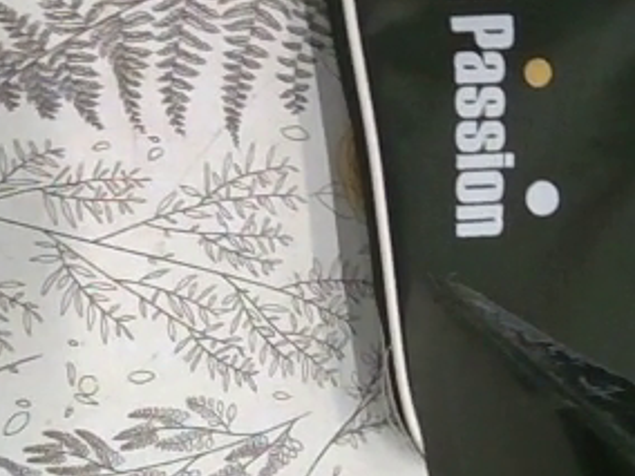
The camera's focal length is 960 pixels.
the surface at x=598, y=32-the surface at x=499, y=398 closer to camera: surface at x=499, y=398
which farther the surface at x=466, y=470 vs the surface at x=410, y=405: surface at x=410, y=405
the surface at x=226, y=430 distance from lens (metres): 0.306
the surface at x=32, y=224 depth estimate (metres): 0.273
the surface at x=95, y=74 observed depth (metres): 0.277
measured distance the surface at x=499, y=398 to the surface at x=32, y=224 (metres): 0.193
